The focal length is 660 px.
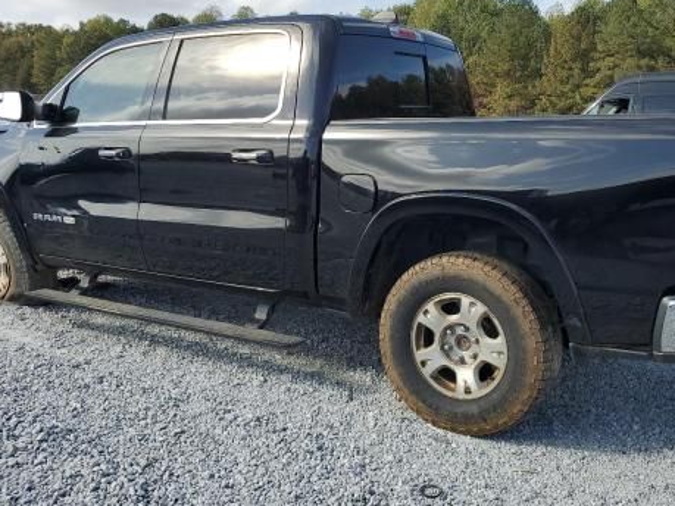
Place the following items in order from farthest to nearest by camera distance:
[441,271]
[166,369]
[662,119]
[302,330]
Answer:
[302,330], [166,369], [441,271], [662,119]

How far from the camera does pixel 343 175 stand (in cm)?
324

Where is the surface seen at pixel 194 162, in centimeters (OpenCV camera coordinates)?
(-79, -51, 370)

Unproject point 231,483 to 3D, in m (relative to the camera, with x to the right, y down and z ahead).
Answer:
(-0.43, 0.93, 2.68)

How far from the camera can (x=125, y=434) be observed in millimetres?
3086

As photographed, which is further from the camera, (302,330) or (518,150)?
(302,330)

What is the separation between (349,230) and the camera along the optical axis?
3256 millimetres

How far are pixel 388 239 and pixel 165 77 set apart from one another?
1.80 metres

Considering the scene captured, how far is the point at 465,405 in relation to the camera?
3053 mm

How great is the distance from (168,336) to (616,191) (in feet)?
9.94

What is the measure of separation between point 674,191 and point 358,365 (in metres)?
2.13

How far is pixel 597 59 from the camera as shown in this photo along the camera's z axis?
3749 cm

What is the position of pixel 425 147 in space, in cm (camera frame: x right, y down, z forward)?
(41, -48, 300)

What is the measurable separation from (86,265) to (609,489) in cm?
342

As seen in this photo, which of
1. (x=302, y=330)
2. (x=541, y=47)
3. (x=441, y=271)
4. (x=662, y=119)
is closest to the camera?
(x=662, y=119)

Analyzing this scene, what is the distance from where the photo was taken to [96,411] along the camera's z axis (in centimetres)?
333

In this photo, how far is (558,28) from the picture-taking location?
3933cm

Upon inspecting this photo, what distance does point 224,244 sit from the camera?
3.66 metres

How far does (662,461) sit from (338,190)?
1.95 metres

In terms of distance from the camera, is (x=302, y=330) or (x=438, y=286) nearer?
(x=438, y=286)

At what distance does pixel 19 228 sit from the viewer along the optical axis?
469 cm

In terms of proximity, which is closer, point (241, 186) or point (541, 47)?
point (241, 186)

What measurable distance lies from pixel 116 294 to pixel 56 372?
5.18 feet
